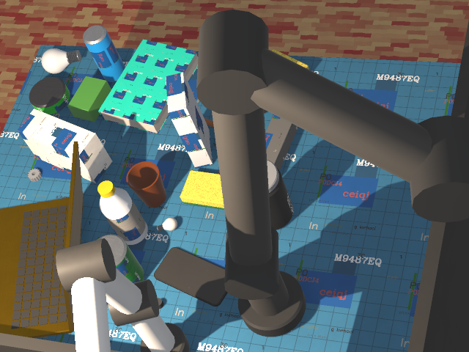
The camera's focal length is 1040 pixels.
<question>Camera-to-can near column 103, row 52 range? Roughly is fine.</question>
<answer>2.2 m</answer>
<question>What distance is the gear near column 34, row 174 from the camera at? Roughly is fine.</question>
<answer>2.2 m</answer>
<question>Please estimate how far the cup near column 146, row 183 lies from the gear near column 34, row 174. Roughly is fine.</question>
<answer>0.3 m</answer>
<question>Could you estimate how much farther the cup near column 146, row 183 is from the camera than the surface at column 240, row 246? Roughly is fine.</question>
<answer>0.4 m</answer>
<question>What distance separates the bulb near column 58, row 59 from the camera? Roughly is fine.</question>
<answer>2.3 m</answer>
